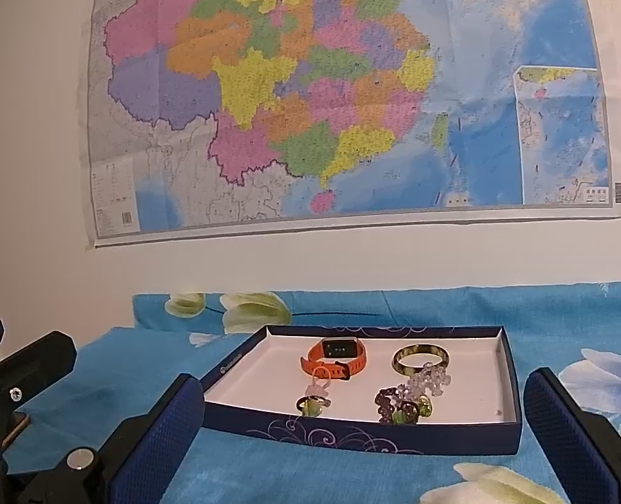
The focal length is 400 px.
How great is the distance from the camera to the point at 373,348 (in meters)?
0.452

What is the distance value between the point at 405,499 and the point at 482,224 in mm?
377

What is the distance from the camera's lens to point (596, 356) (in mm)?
337

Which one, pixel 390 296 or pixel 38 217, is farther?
pixel 38 217

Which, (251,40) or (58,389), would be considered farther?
(251,40)

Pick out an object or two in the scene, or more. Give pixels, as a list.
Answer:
- green-gold bangle (419, 359)
- orange watch (334, 356)
- purple bead bracelet (402, 405)
- small ring (313, 404)

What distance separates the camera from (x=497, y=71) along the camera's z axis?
44.2 centimetres

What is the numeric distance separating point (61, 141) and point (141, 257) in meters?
0.357

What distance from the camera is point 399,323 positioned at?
0.522m

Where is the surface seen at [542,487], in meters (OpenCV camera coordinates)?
(0.152, 0.161, 0.199)

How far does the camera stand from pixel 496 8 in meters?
0.421

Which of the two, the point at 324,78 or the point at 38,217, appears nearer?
the point at 324,78

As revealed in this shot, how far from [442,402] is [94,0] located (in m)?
0.976

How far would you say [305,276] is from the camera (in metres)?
0.591

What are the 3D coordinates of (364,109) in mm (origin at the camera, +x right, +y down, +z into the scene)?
(70, -195, 511)

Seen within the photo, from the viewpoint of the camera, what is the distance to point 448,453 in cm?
25.9

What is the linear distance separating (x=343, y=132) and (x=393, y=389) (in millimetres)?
344

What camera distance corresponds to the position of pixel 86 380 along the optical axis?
17.46 inches
